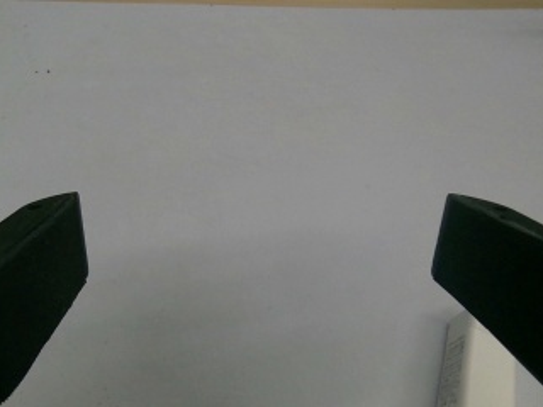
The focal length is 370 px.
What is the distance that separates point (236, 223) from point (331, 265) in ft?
0.177

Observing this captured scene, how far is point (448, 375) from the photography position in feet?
0.533

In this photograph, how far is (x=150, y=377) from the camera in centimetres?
14.2

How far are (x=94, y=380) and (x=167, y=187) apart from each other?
102 millimetres

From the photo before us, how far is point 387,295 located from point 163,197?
126 millimetres

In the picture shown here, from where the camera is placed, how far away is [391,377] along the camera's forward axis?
6.48 inches

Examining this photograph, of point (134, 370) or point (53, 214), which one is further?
point (134, 370)

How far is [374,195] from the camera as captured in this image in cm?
23.2

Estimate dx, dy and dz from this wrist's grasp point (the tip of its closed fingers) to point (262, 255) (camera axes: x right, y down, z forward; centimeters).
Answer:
(-0.4, 2.4, 7.6)

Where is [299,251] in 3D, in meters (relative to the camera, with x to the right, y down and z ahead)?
(0.014, 0.025, 0.194)

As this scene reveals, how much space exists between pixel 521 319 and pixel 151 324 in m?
0.130

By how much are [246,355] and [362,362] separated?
0.051 meters

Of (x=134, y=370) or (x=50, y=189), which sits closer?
(x=134, y=370)

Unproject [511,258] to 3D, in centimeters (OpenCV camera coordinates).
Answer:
(5.0, 1.1, 8.1)

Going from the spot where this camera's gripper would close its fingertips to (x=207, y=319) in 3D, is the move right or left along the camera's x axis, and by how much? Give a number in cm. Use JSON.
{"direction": "left", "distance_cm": 2.7}

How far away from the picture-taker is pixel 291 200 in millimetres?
215

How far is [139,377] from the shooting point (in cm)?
14.1

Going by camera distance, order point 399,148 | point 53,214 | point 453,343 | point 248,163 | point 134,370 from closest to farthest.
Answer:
point 53,214
point 134,370
point 453,343
point 248,163
point 399,148

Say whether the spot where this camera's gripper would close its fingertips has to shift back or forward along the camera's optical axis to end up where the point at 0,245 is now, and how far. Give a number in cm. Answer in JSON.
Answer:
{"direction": "back", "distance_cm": 5.0}

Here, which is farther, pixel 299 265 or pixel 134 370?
pixel 299 265

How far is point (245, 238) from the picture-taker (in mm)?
192

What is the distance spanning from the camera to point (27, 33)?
0.260 meters

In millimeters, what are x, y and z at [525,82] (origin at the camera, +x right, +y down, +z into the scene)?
(234, -113, 364)

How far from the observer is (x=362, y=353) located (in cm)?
16.8

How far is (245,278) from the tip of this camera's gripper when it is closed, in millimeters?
75

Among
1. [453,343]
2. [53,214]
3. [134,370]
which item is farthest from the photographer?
[453,343]

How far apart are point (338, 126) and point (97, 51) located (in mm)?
187
